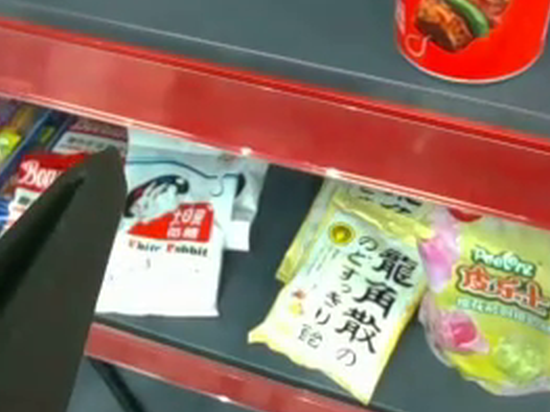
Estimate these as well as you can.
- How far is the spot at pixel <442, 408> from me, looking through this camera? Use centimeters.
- 62.3cm
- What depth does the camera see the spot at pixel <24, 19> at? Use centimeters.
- 34.3cm
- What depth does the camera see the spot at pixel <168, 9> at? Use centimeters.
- 32.8cm
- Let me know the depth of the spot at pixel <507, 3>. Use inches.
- 9.6in
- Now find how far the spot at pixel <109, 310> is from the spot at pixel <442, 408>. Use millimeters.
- 344mm
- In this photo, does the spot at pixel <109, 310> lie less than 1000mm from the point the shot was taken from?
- yes
